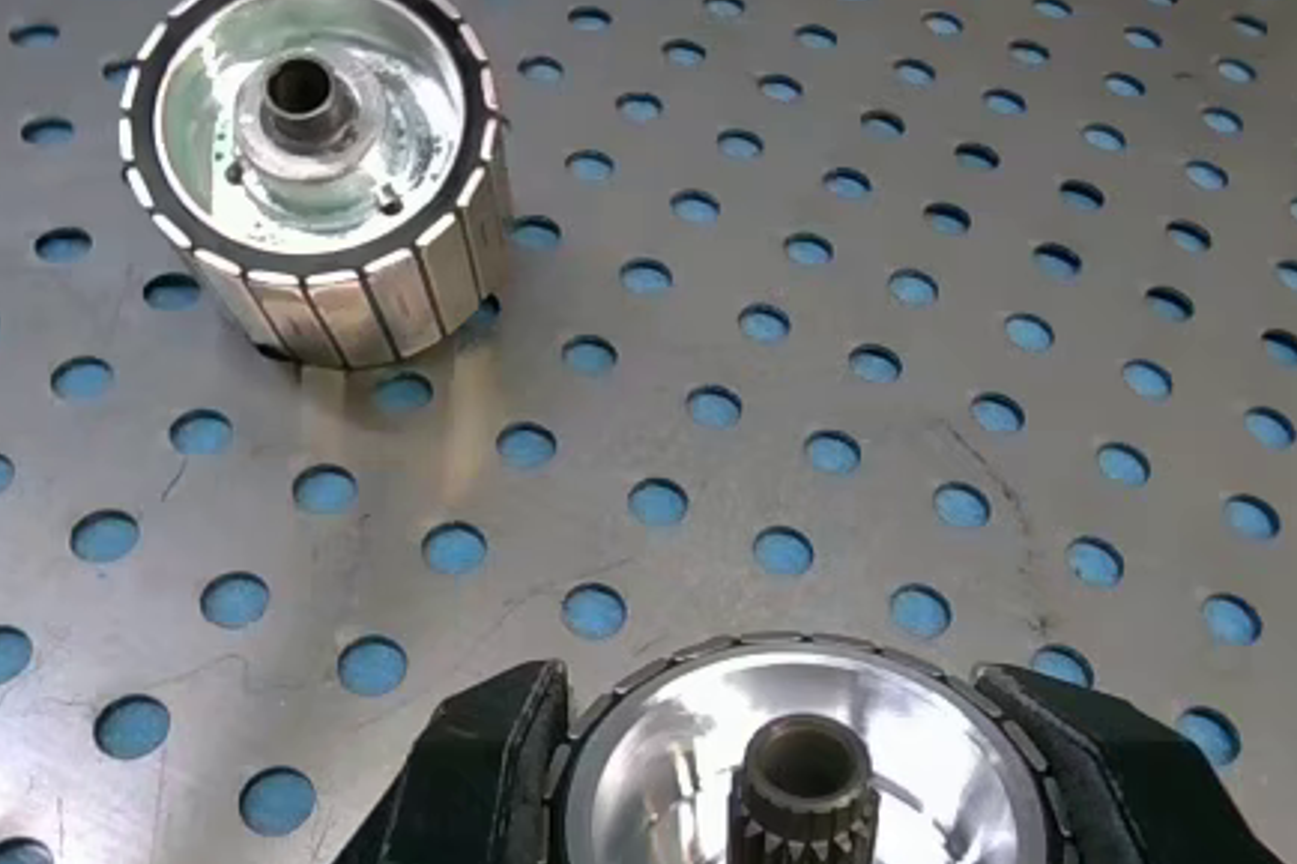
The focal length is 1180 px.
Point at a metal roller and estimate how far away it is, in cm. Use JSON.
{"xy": [309, 109], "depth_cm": 12.4}
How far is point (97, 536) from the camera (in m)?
0.122
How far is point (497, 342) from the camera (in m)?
0.140
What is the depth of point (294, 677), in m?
0.114
